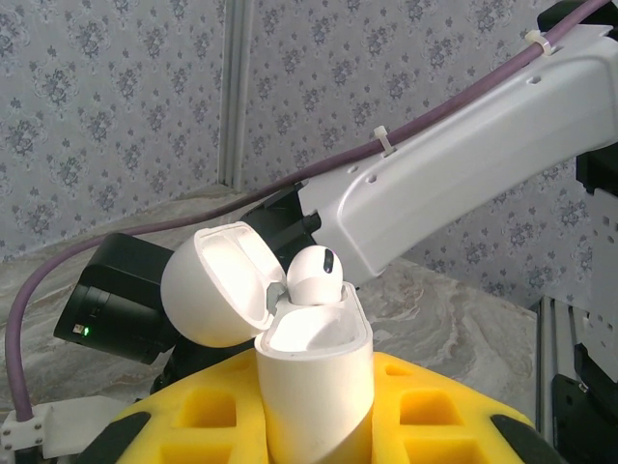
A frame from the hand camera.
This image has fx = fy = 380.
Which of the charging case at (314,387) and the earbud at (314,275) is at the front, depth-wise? the charging case
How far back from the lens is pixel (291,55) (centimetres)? 77.1 centimetres
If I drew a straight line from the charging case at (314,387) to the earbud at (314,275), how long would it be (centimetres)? 3.4 centimetres
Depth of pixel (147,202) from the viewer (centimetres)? 76.4 centimetres
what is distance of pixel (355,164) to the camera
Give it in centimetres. 22.0 centimetres
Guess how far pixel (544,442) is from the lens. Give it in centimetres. 5.5 centimetres
